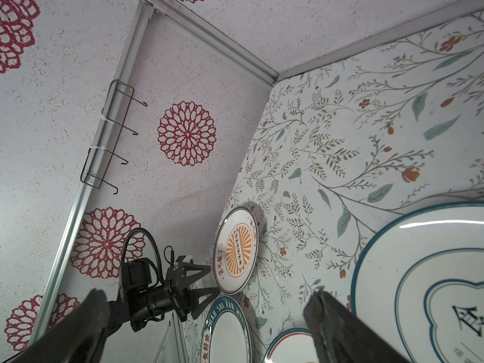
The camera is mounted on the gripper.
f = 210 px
Prompt: vertical offset of the teal-rimmed plate at pixel <225, 347> from the tool axis in the tool frame?
Response: down: 14.7 inches

Prompt: Which way is the teal-rimmed plate at pixel <225, 347>, left or right of the gripper jaws?
Response: right

Prompt: how far forward along the gripper's pointing direction is the teal-rimmed plate at pixel <225, 347> relative to the finger tips
Response: 7.1 inches

